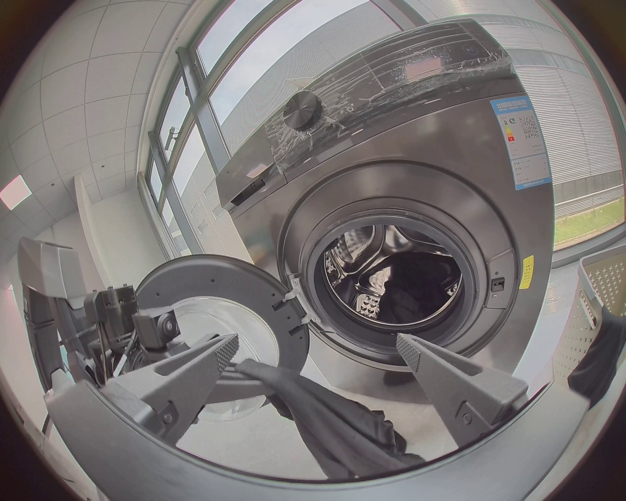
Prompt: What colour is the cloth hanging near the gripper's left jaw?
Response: Dark grey or black

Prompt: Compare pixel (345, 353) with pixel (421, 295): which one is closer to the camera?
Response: Pixel (345, 353)

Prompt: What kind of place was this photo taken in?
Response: It is an indoor room with large windows and a tiled ceiling.

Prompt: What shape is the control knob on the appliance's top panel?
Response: Round

